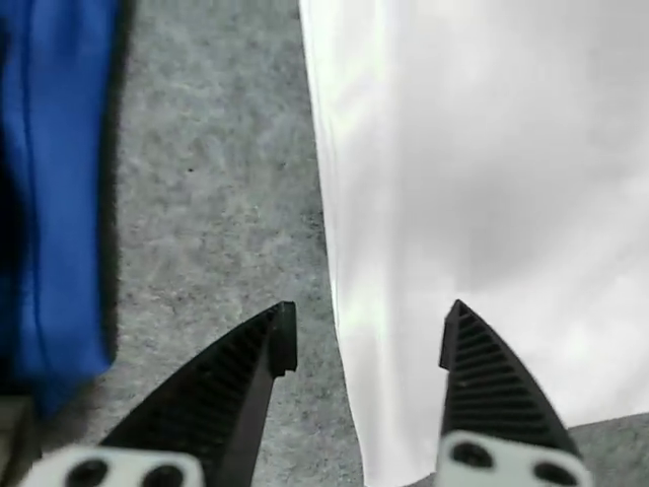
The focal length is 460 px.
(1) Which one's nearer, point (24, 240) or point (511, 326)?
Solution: Point (24, 240)
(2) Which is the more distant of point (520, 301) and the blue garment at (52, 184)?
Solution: Point (520, 301)
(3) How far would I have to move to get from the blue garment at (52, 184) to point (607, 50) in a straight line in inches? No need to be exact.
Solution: Approx. 6 inches
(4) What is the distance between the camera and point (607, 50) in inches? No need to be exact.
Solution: Approx. 4 inches
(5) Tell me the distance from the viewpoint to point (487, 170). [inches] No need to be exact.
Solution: Approx. 5 inches
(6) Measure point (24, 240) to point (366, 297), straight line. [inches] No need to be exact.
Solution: Approx. 4 inches
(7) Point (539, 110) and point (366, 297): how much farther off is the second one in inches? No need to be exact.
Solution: Approx. 1 inch
